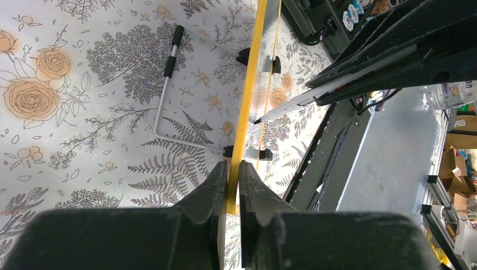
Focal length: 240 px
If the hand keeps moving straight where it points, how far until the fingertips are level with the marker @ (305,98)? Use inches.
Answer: 2.5 inches or so.
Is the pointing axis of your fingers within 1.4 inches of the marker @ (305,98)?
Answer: no
